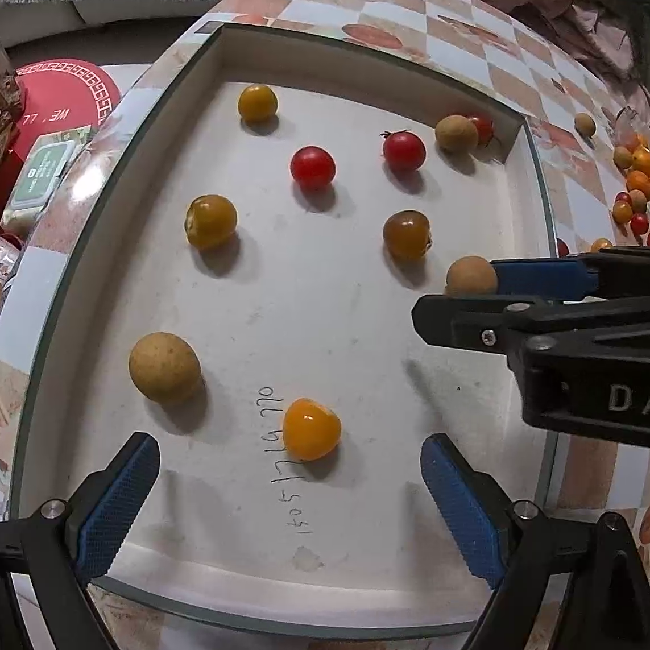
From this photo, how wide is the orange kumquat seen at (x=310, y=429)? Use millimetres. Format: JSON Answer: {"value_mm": 22}
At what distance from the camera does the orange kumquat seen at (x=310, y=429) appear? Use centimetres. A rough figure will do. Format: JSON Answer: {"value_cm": 12}
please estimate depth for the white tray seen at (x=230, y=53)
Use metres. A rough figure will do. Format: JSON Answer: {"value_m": 0.17}
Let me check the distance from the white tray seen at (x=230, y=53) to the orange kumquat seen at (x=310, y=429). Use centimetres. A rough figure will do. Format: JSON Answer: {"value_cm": 23}
